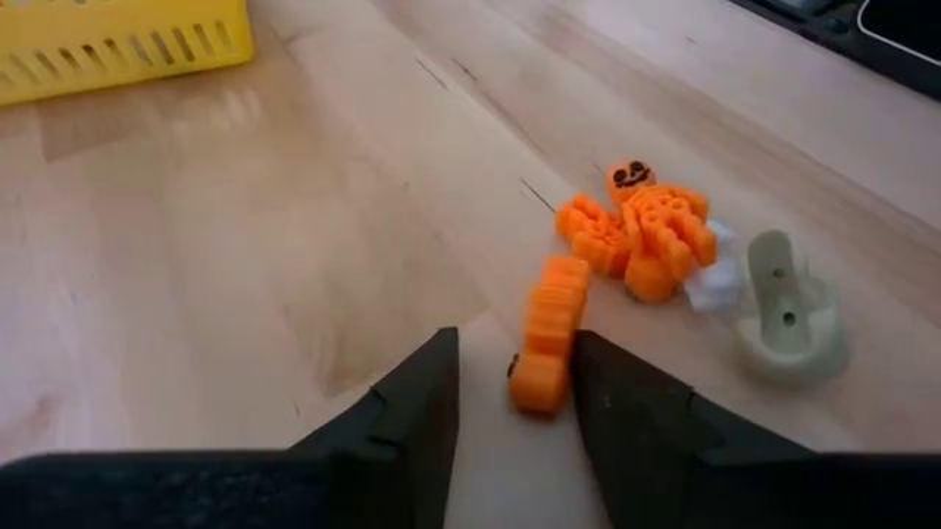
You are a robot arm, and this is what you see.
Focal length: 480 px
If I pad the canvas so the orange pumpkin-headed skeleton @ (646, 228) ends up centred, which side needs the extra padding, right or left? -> Right.
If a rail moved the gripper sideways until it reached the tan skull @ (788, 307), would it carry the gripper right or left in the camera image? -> Right.
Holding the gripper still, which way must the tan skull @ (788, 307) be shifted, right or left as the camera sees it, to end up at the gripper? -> Left.
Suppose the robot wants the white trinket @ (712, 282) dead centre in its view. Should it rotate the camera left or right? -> Right.
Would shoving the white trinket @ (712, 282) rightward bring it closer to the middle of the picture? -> No.
